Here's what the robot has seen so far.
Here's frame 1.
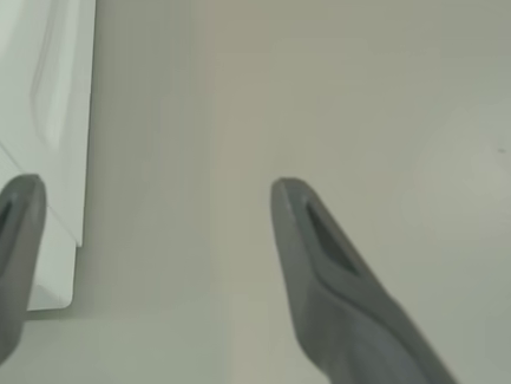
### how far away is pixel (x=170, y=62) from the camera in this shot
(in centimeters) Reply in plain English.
The camera sees pixel (x=170, y=62) at a depth of 46.7 cm.

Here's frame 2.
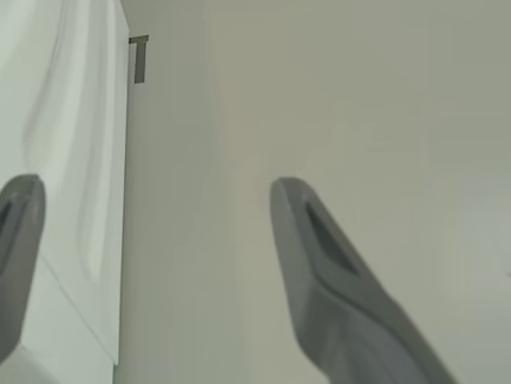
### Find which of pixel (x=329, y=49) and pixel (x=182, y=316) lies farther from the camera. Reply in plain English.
Seen from the camera, of pixel (x=329, y=49) and pixel (x=182, y=316) the further one is pixel (x=329, y=49).

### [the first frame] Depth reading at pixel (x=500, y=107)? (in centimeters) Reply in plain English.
Pixel (x=500, y=107) has a depth from the camera of 43.2 cm.

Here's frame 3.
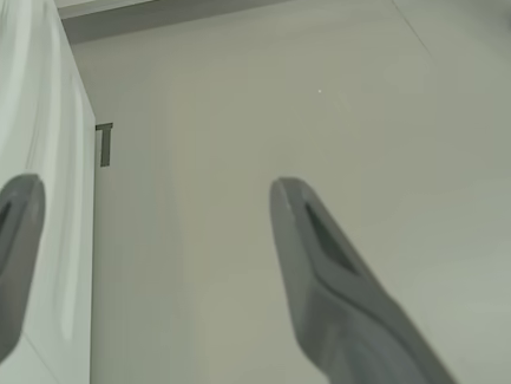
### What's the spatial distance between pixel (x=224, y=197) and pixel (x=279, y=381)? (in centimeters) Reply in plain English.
The actual distance between pixel (x=224, y=197) and pixel (x=279, y=381) is close to 19.9 cm.

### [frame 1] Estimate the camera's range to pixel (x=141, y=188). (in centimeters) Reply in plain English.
The distance from the camera to pixel (x=141, y=188) comes out to 41.3 cm.

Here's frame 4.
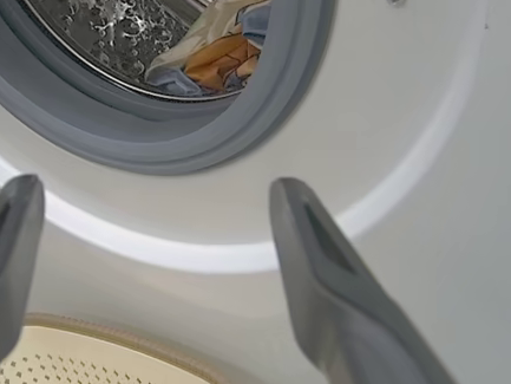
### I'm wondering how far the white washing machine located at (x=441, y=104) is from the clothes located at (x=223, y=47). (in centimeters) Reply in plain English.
The white washing machine located at (x=441, y=104) lies at a distance from the clothes located at (x=223, y=47) of about 21.1 cm.

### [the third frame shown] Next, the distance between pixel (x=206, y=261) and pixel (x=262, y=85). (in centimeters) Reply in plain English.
Going straight from pixel (x=206, y=261) to pixel (x=262, y=85) covers 26.6 cm.

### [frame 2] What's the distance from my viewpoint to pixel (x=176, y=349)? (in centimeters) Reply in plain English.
The estimated depth of pixel (x=176, y=349) from the camera is 43.0 cm.

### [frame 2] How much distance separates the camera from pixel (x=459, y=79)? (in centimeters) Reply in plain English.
The camera sees pixel (x=459, y=79) at a depth of 56.2 cm.

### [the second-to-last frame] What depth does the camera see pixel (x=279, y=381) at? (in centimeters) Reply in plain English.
The depth of pixel (x=279, y=381) is 49.1 cm.

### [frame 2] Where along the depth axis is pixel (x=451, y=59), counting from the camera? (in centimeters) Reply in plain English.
Measured from the camera, pixel (x=451, y=59) is 57.7 cm away.

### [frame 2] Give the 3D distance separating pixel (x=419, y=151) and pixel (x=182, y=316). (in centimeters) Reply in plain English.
Pixel (x=419, y=151) and pixel (x=182, y=316) sit about 23.7 cm from each other.

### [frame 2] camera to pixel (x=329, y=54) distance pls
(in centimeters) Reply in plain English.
The distance from the camera to pixel (x=329, y=54) is 59.5 cm.

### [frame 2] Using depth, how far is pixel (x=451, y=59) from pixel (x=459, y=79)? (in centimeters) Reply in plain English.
In the real scene, pixel (x=451, y=59) and pixel (x=459, y=79) are separated by 2.6 cm, point to point.

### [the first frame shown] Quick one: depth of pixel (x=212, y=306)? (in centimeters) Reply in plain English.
The distance from the camera to pixel (x=212, y=306) is 37.2 cm.

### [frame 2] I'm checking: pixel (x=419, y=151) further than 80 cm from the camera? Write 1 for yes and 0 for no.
0

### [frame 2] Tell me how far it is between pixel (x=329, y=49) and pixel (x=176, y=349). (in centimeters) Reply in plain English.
The straight-line distance between pixel (x=329, y=49) and pixel (x=176, y=349) is 33.3 cm.

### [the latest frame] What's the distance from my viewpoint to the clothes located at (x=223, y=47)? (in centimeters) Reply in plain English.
The clothes located at (x=223, y=47) sit 44.0 cm from the camera.

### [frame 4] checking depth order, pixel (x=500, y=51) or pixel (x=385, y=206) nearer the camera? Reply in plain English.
Looking at pixel (x=500, y=51) and pixel (x=385, y=206), what sits nearer the lens is pixel (x=500, y=51).

